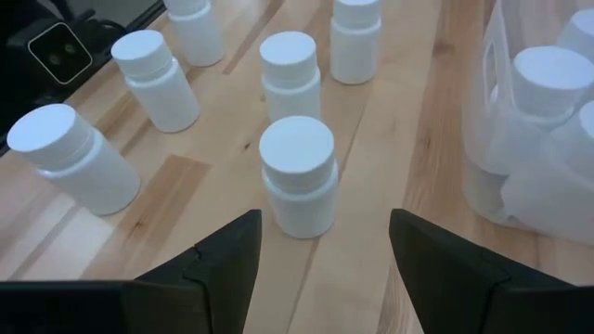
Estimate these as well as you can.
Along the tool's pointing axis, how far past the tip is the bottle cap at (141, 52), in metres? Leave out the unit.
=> 0.116
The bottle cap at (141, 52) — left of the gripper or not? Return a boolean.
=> true
